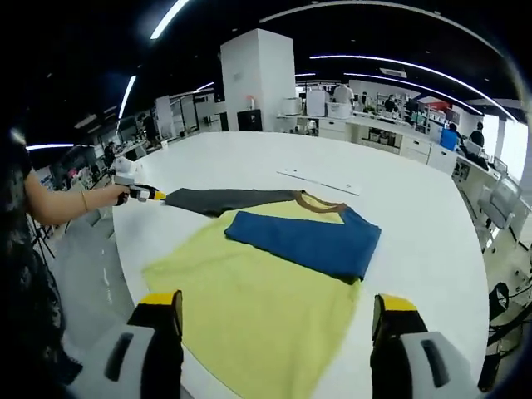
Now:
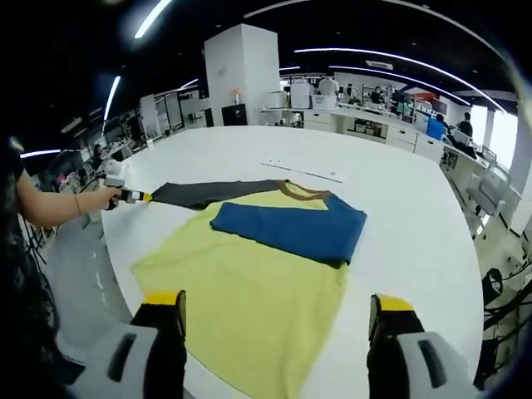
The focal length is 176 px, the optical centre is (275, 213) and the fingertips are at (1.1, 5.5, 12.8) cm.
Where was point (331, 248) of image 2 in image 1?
[345, 263]
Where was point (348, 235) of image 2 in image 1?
[363, 250]
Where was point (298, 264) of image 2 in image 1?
[311, 278]
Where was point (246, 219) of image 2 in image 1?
[261, 229]
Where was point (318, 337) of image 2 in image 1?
[329, 349]
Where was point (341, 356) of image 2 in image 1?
[351, 366]
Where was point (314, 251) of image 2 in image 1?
[328, 266]
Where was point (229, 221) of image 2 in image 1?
[243, 231]
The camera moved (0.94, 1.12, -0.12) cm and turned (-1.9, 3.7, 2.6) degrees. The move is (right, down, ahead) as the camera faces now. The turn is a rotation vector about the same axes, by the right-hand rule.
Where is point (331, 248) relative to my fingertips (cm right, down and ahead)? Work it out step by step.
Same point in image 1: (345, 263)
Lens distortion: small
Without the rotation = (345, 263) rotated by (1.9, -3.7, -2.6) degrees = (334, 253)
Disparity in y = 253 - 248 = 5 px, too small to triangulate
Depth ~ 28.8 cm
Right of the camera ~ 9.8 cm
Down from the camera ~ 6.1 cm
From the fingertips = (right, down, depth) - fingertips = (9.8, 6.1, 28.8) - (1.1, 5.5, 12.8) = (8.7, 0.6, 16.0) cm
Would the fingertips close on that exact spot? no
